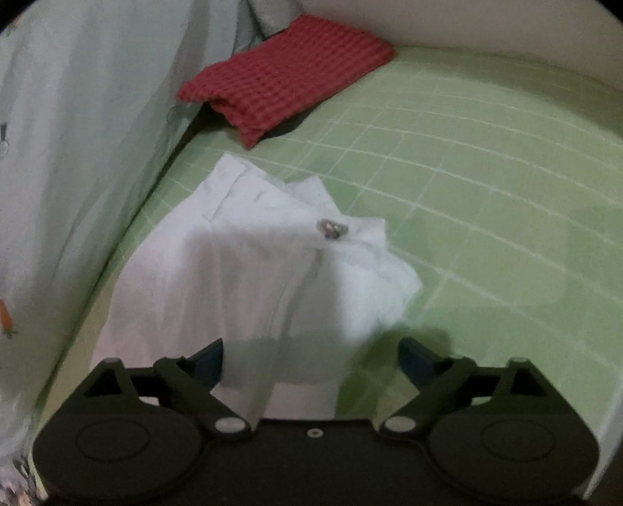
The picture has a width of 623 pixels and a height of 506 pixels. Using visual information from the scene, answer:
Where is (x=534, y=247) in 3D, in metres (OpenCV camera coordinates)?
(0.132, -0.013, 0.141)

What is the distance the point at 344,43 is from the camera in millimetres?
331

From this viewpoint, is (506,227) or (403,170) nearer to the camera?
(506,227)

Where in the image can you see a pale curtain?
(78, 136)

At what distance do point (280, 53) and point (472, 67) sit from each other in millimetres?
273

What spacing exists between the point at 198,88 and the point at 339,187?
11.35 inches

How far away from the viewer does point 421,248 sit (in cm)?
17.8

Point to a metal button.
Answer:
[331, 229]

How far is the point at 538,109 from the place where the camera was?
182 millimetres

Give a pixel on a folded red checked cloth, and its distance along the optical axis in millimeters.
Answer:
[284,78], 324 millimeters

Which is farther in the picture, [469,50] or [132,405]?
[469,50]

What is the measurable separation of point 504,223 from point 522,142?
0.089 m

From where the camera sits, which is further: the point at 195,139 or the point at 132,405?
the point at 195,139

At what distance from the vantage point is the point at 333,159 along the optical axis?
26.0 centimetres

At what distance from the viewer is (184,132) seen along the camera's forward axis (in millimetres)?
450

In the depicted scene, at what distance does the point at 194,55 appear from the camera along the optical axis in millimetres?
353

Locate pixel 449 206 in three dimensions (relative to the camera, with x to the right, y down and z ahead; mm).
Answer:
(90, -43, 182)

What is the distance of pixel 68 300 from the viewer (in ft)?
1.176

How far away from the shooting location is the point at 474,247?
161 mm

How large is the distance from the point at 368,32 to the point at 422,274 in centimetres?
41.4
